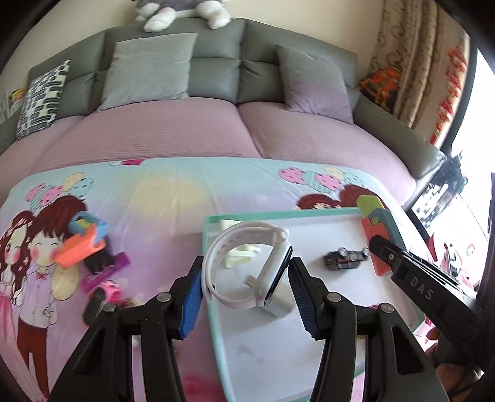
the black toy car depth estimate - 8.5 inches
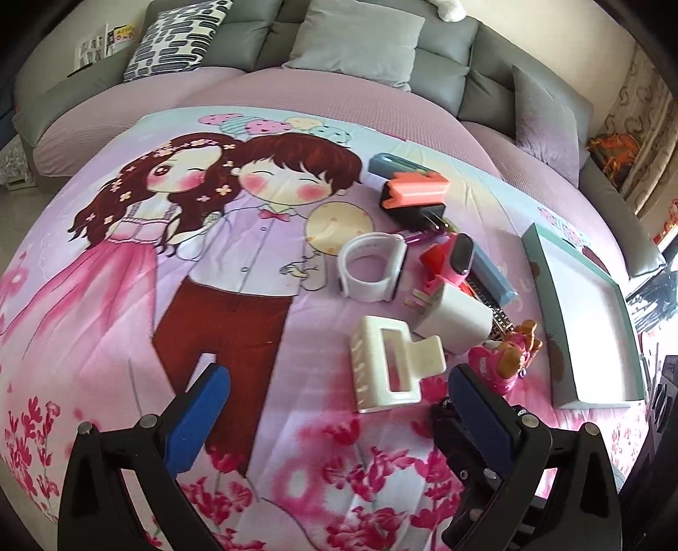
the white watch depth estimate - 6.7 inches
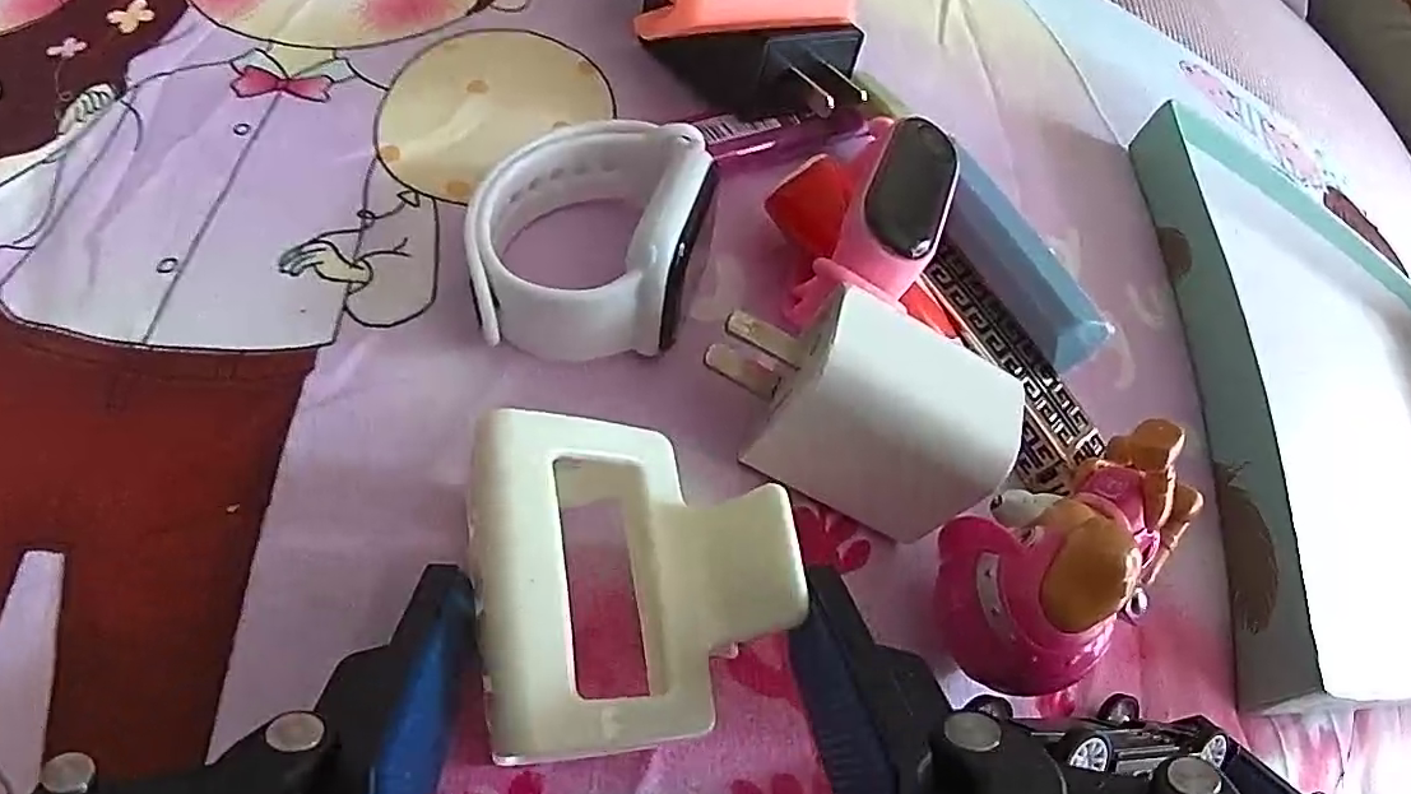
the white watch at x=673, y=184 depth estimate - 5.9 inches
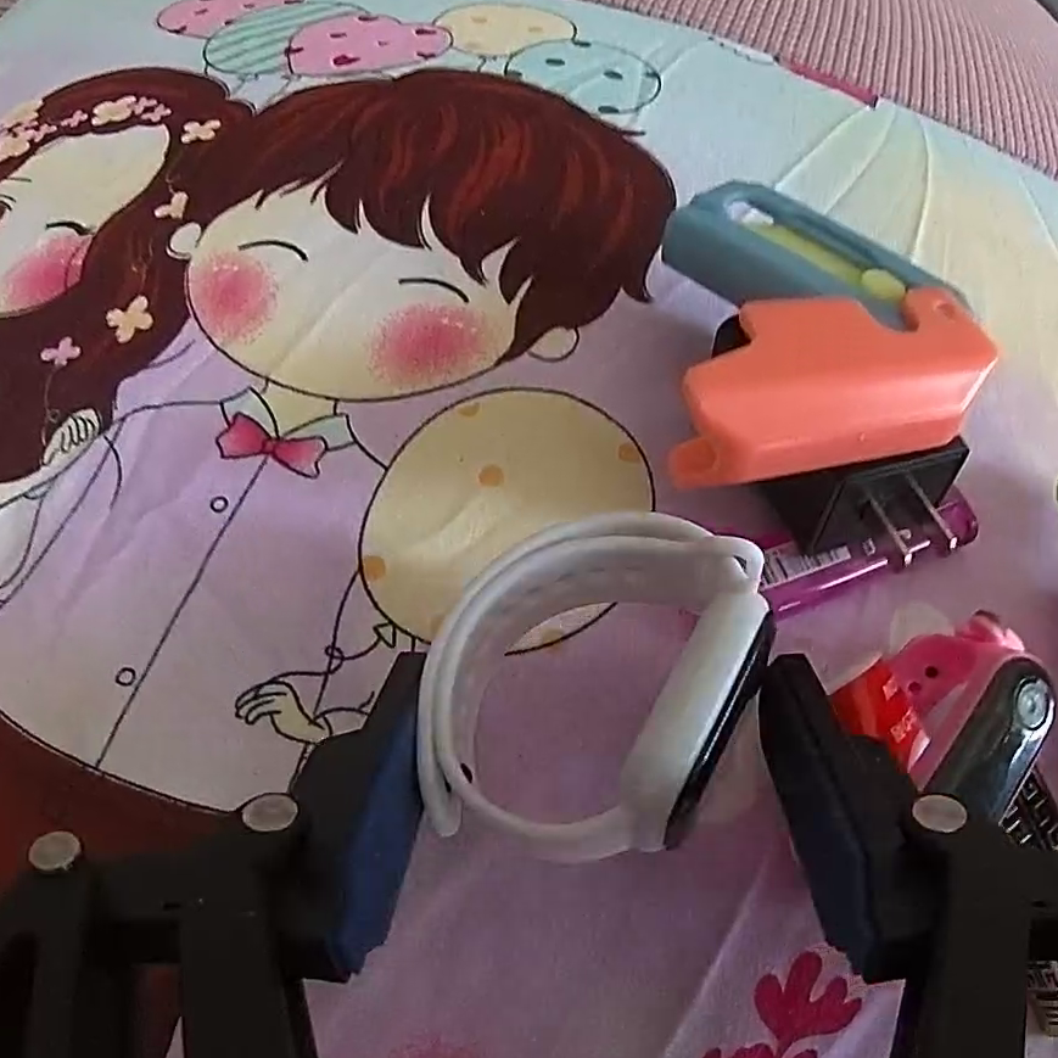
the cartoon-print blanket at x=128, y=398 depth estimate - 6.1 inches
